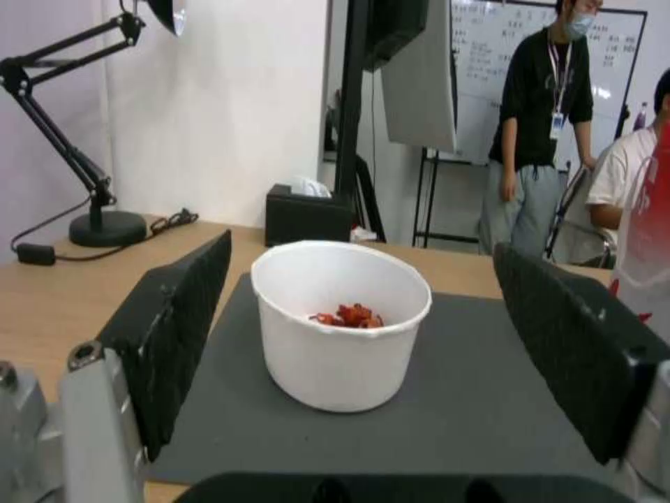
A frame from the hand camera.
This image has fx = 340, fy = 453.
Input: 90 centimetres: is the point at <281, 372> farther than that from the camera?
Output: no
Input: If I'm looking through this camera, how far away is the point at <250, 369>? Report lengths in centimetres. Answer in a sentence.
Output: The distance between the lens and the point at <250, 369> is 43.2 centimetres.
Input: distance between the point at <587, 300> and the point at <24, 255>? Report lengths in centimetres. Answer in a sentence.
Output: The segment joining the point at <587, 300> and the point at <24, 255> has a length of 79.6 centimetres.
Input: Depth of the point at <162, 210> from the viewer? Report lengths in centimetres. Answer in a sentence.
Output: The point at <162, 210> appears at a camera distance of 89.7 centimetres.
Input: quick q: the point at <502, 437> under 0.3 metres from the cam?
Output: no
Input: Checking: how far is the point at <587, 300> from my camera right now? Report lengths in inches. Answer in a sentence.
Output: From the viewpoint of this photo, the point at <587, 300> is 3.4 inches away.
